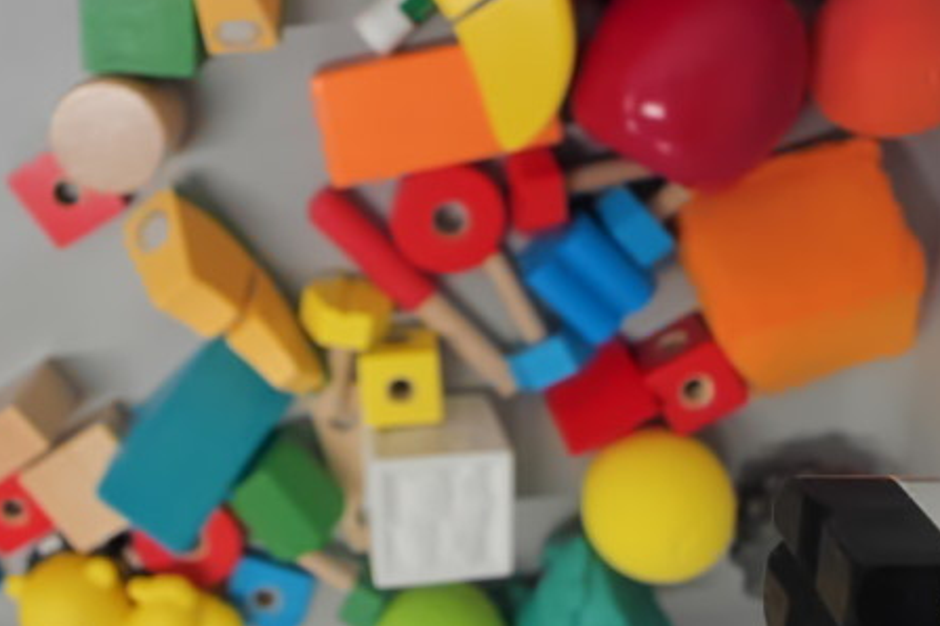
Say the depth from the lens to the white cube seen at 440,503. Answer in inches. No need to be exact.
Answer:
It's 17in away.
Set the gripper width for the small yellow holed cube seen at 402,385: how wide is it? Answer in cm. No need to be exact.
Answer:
Looks like 3cm.
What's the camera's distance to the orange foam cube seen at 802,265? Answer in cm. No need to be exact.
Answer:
That's 41cm.
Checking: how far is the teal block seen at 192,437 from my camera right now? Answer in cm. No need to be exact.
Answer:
Roughly 43cm.
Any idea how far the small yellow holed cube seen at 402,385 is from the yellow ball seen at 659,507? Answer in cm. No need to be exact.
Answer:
My estimate is 11cm.
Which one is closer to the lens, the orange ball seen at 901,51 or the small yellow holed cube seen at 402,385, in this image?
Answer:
The orange ball, it seems.
